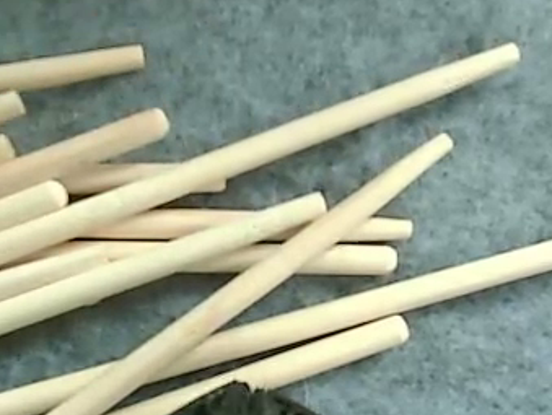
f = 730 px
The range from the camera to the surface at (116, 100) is fifteen centimetres.
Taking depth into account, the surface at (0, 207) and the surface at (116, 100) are three centimetres apart.
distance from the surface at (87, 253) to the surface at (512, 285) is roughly eight centimetres
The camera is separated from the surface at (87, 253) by thirteen centimetres.
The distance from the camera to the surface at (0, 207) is thirteen centimetres.
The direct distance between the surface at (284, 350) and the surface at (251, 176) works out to three centimetres.
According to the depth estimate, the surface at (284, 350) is fourteen centimetres from the camera.
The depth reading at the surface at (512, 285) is fifteen centimetres.
